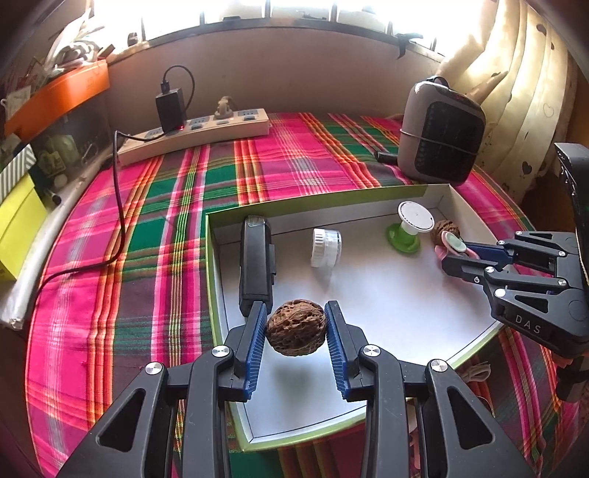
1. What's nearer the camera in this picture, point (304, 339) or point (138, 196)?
Point (304, 339)
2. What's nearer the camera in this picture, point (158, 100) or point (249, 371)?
Point (249, 371)
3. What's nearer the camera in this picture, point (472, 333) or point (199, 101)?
Point (472, 333)
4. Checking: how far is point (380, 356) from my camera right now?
7.3cm
